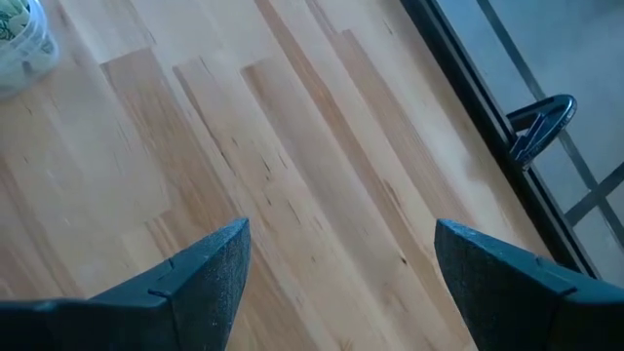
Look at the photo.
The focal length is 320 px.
- camera to pixel (339, 169) distance pls
- About 0.271 m
- Range to pixel (301, 209)?
- About 0.256 m
- I need to know: is pixel (506, 203) nearer the camera than pixel (266, 171) is? Return a boolean.
- False
- Checking: how far is pixel (540, 54) from my camera right now?
- About 1.638 m
